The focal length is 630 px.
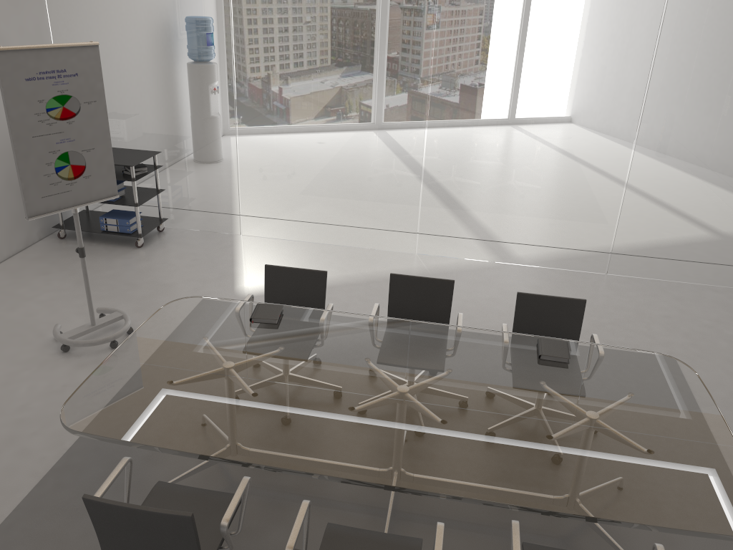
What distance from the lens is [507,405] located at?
303 cm

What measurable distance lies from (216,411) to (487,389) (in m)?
1.31

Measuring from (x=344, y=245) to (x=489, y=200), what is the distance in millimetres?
1548

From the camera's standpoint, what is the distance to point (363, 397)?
3.04 meters

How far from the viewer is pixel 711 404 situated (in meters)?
3.11

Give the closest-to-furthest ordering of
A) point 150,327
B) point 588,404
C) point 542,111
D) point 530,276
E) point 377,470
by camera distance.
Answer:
point 377,470, point 588,404, point 150,327, point 542,111, point 530,276

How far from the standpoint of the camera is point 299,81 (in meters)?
5.99

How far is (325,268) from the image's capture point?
609 cm

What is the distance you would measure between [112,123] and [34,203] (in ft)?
8.75

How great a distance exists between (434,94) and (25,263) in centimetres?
411

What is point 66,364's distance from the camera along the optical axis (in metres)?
4.45

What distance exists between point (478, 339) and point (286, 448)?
53.7 inches

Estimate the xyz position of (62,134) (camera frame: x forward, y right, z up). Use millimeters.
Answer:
(4140, -1982, 913)

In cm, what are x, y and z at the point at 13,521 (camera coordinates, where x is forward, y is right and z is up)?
(318, -177, -124)

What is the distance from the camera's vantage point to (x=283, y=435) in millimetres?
2765

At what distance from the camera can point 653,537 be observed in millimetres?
3258

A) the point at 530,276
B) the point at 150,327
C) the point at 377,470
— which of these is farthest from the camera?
the point at 530,276

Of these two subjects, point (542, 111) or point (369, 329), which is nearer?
point (369, 329)

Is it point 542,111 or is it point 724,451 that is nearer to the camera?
point 724,451

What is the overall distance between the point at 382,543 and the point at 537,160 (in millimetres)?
4220

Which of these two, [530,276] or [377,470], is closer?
[377,470]

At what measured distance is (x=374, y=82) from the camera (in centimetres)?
588

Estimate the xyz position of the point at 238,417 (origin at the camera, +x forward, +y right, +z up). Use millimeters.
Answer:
(2867, -577, -642)
